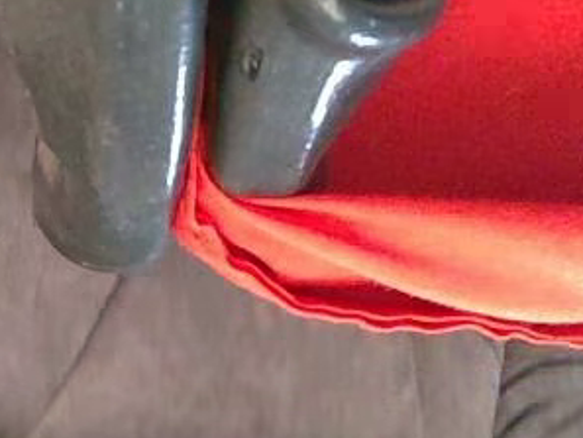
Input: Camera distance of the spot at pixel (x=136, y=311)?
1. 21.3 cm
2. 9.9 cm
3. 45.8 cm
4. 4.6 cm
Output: 3
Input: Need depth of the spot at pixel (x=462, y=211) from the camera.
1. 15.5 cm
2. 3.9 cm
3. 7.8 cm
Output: 3
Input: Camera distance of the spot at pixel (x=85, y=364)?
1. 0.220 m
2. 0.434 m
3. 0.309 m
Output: 2
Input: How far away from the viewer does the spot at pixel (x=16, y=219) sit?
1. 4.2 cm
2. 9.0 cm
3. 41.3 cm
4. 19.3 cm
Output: 3
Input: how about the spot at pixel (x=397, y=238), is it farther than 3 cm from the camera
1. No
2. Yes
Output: 2
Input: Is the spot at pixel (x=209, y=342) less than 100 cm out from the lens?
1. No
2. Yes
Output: 2
